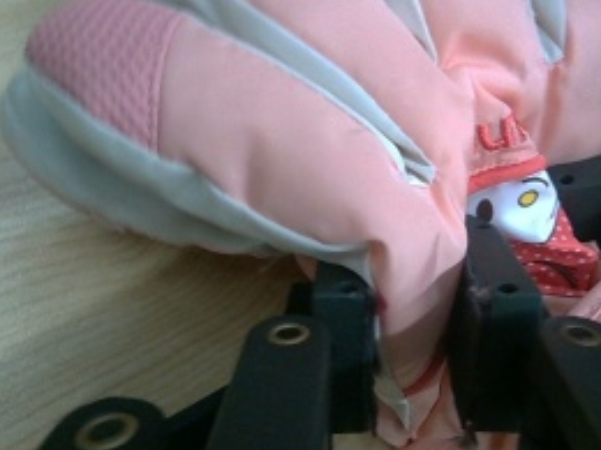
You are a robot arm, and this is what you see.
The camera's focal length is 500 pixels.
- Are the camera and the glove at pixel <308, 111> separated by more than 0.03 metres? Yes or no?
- yes
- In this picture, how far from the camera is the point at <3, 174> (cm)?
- The camera is 11.7 centimetres from the point at <3, 174>.
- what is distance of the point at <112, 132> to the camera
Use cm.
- The point at <112, 132> sits about 7.0 centimetres away.
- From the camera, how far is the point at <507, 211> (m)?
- Approximately 0.088 metres.
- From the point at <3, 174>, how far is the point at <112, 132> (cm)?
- roughly 6.1 centimetres
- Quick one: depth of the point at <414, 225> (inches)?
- The point at <414, 225> sits about 2.9 inches away.
